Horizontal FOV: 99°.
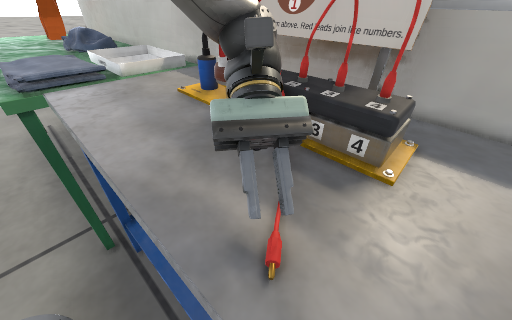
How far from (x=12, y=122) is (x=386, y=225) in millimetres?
3397

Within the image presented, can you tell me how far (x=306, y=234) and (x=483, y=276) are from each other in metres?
0.186

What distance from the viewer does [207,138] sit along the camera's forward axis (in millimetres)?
457

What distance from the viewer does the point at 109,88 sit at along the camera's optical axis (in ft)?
2.312

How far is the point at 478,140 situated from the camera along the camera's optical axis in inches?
18.58

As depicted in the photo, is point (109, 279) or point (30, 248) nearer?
point (109, 279)

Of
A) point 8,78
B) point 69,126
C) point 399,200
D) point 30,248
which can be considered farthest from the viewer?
point 30,248

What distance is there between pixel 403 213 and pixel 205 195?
280 millimetres

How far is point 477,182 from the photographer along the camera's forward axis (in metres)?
0.357

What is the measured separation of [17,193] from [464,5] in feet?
7.612

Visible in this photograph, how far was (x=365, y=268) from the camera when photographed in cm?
23.6

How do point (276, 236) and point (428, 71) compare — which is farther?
point (428, 71)

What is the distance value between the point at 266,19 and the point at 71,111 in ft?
2.004

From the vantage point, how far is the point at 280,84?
0.281m

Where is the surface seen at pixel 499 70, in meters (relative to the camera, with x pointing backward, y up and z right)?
(-0.440, 0.181, 0.493)

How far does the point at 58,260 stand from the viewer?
1.078 meters

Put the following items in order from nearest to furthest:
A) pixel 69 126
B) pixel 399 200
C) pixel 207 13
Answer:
pixel 207 13 → pixel 399 200 → pixel 69 126

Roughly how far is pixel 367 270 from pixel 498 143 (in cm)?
48.3

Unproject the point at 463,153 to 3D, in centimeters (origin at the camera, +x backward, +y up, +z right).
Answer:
(-42.8, 1.3, 40.9)

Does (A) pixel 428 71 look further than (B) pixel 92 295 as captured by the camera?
No

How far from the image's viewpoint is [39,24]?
36.349 feet

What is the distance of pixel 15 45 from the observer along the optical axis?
4.686ft

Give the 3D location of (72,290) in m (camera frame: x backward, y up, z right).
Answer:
(-0.968, -0.581, -0.817)
